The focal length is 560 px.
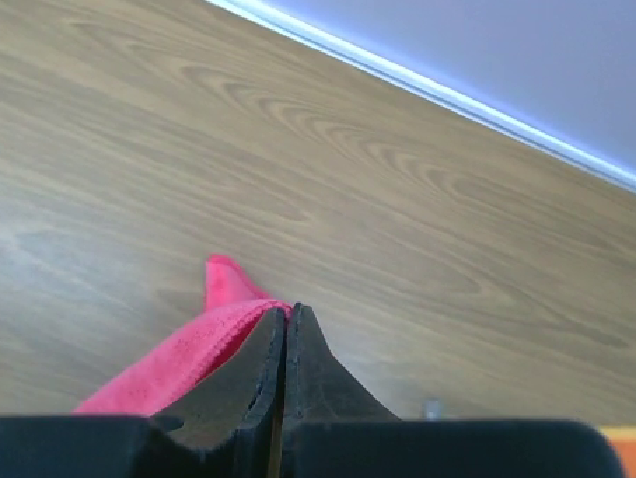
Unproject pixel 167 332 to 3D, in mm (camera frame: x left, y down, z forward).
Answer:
(110, 69, 402)

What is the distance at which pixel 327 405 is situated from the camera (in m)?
0.082

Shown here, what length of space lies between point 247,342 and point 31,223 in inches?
13.79

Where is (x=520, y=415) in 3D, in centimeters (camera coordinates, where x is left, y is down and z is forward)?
(-15.9, 13.9, 43.3)

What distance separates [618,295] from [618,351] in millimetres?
46

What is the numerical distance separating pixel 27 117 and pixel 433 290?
1.116 ft

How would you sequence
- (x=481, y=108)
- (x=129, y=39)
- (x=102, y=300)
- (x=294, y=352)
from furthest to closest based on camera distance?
(x=481, y=108), (x=129, y=39), (x=102, y=300), (x=294, y=352)

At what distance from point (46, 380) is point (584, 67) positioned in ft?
1.446

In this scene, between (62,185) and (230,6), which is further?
(230,6)

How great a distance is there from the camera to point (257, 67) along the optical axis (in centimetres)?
45.0

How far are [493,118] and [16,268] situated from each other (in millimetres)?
396

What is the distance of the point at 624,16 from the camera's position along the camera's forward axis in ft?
1.122

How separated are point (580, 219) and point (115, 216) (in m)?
0.379

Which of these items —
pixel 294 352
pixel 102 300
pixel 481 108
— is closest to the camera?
pixel 294 352

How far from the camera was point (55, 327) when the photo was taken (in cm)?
39.1

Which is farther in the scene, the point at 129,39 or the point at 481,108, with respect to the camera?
the point at 481,108

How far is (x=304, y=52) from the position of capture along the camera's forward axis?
459 millimetres

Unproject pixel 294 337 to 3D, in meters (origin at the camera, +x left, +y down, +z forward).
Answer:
(0.005, 0.021, 0.117)

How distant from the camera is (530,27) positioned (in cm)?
37.9

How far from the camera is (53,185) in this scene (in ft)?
1.342

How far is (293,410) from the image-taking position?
0.261ft

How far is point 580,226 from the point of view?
470mm

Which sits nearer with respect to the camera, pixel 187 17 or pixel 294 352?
pixel 294 352
